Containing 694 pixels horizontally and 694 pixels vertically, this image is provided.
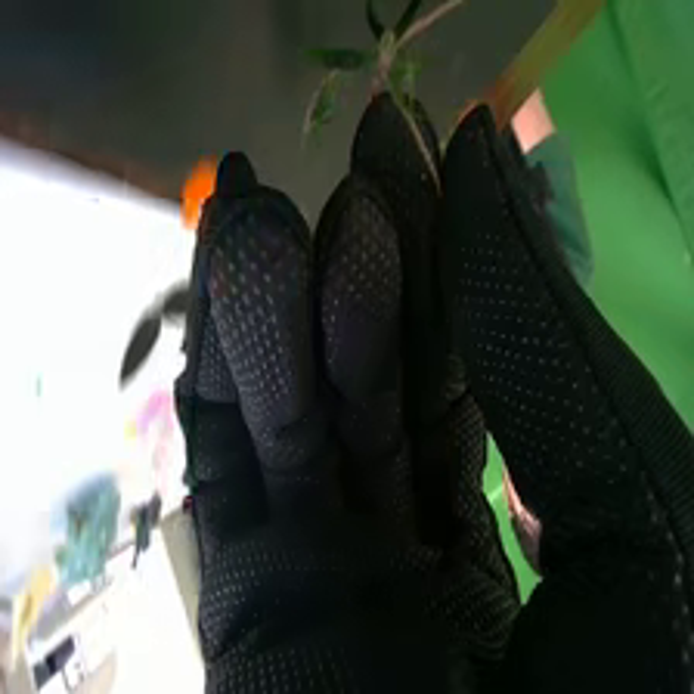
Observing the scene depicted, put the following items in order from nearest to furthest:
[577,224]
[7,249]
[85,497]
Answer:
[7,249] < [85,497] < [577,224]

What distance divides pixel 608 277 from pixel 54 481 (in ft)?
4.315

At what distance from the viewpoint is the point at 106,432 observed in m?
0.215

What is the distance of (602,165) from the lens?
3.514ft

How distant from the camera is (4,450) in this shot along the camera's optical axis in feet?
0.528

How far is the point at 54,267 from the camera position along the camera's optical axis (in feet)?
0.403

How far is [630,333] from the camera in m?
1.061

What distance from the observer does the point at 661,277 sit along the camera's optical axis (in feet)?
3.428

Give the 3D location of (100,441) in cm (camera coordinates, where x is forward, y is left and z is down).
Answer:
(21.6, 15.6, 3.4)

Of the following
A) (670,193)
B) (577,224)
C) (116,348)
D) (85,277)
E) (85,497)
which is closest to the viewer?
(85,277)

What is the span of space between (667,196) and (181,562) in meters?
3.021

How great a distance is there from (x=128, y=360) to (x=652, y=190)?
53.92 inches

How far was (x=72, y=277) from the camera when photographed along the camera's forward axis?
130 millimetres

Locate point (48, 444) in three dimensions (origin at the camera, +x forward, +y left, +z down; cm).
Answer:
(18.1, 15.8, 2.9)

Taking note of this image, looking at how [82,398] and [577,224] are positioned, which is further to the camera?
[577,224]

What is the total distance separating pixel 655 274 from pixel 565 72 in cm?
43.9

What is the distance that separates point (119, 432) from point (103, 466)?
0.028 m

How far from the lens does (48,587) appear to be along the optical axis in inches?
11.81

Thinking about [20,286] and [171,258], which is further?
[171,258]

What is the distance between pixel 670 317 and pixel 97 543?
1394mm

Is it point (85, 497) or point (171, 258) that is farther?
point (85, 497)

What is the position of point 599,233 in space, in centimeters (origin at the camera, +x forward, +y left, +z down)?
(107.6, -77.2, -19.3)

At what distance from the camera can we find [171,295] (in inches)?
6.91
